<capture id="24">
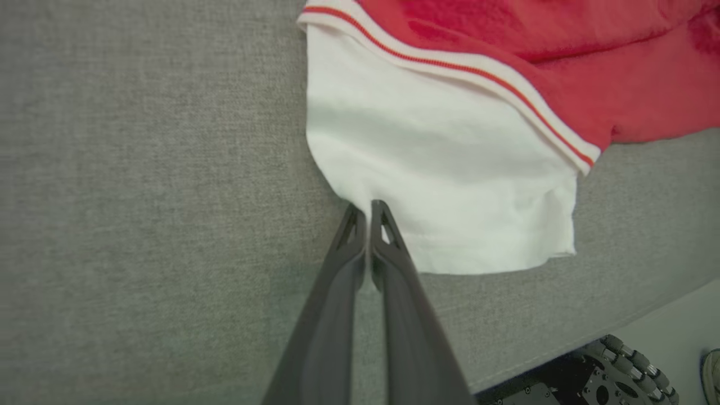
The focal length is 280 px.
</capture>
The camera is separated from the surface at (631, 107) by 16.2 centimeters.
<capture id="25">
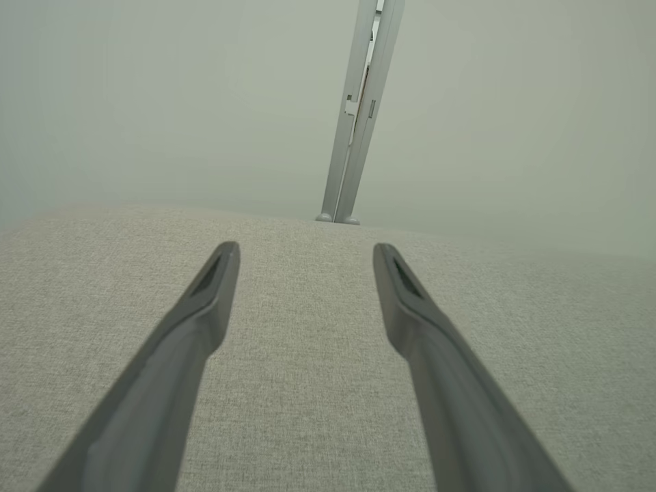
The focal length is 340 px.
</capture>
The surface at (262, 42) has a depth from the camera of 59.3 centimeters.
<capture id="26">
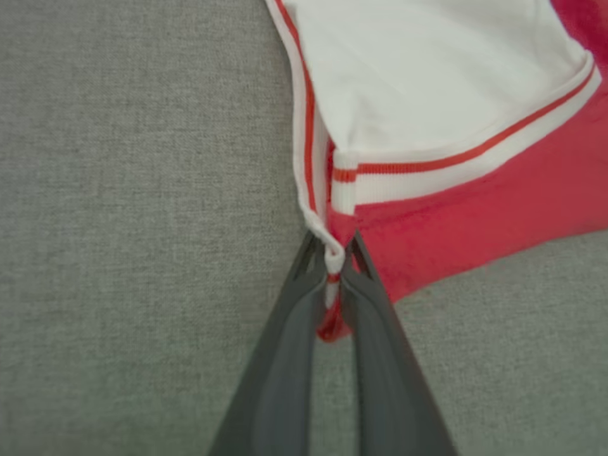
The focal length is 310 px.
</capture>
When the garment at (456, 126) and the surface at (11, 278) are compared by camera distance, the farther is the garment at (456, 126).
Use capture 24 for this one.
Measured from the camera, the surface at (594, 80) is 15.8 centimeters away.
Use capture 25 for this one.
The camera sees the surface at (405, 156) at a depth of 73.7 centimeters.
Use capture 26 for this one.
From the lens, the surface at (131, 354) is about 10.1 centimeters away.
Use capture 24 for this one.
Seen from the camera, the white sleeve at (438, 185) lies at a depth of 12.6 centimeters.
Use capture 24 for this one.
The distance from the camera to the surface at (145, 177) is 9.6 centimeters.
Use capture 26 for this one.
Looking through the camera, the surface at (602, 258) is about 13.1 centimeters away.
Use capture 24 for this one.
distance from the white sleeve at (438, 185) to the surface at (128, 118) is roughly 12.5 centimeters
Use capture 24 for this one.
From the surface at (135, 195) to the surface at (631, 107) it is 26.0 centimeters.
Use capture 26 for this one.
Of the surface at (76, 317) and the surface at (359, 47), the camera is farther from the surface at (359, 47).
